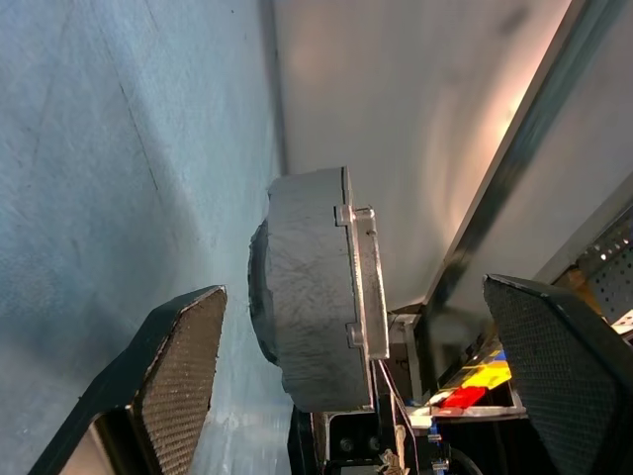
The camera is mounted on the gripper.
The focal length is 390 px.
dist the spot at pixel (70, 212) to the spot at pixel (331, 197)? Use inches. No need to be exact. 3 inches
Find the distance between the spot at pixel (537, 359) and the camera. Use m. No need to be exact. 0.08 metres
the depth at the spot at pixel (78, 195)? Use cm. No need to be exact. 12 centimetres
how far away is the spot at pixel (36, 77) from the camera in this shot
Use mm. 99 millimetres
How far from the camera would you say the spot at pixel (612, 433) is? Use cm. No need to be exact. 6 centimetres
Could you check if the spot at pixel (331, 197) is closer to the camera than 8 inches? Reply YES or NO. YES
